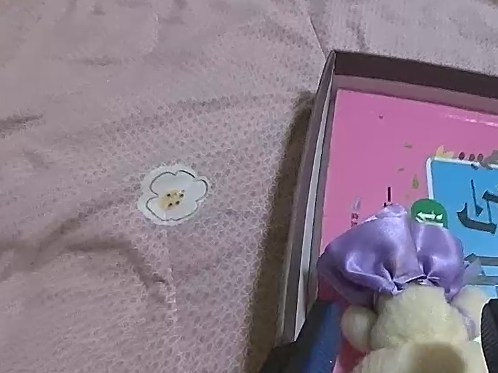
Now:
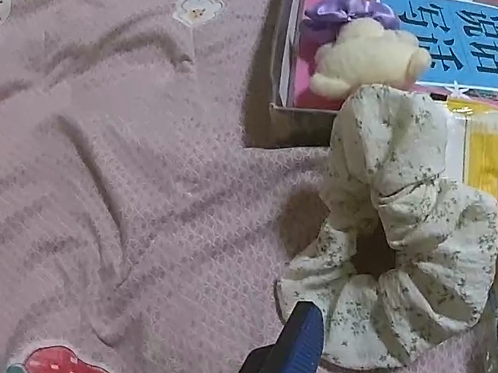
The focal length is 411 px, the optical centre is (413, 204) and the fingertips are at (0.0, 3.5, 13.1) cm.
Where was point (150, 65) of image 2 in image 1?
[114, 282]
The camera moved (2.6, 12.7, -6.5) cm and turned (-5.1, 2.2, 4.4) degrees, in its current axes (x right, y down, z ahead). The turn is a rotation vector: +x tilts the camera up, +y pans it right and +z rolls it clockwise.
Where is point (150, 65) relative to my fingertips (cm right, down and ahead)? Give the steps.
Match in image 1: (114, 282)
Lens distortion: too large to triangulate
Depth by eye ≈ 21.4 cm
Right of the camera ≈ -16.9 cm
Down from the camera ≈ -9.0 cm
Offset = (right, down, depth) - fingertips = (-16.9, -9.0, 21.4) - (0.0, 3.5, 13.1) = (-16.9, -12.5, 8.3) cm
Would the fingertips close on that exact spot? no
